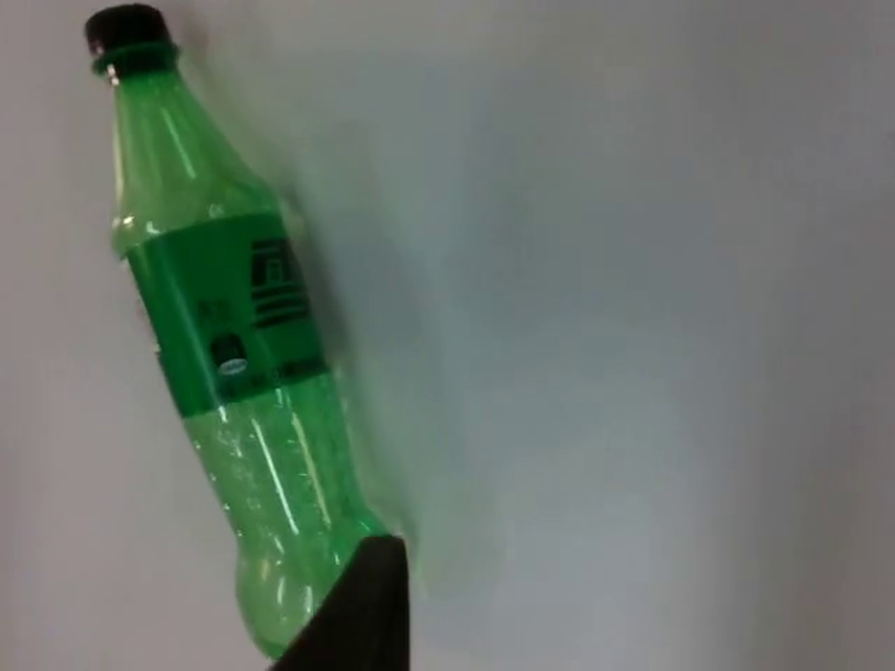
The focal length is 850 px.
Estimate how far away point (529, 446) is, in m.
0.327
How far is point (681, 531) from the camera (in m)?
0.318
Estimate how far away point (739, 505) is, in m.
0.313
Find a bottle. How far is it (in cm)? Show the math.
Position in the image: (200, 238)
Endpoints: (157, 345), (306, 293)
Size in the image = √((306 − 157)² + (345 − 293)²) = 158 px
True size ≈ 5.4 cm
Depth = focal length × true size / size in the image = 850 × 5.4 / 158 = 29.1 cm
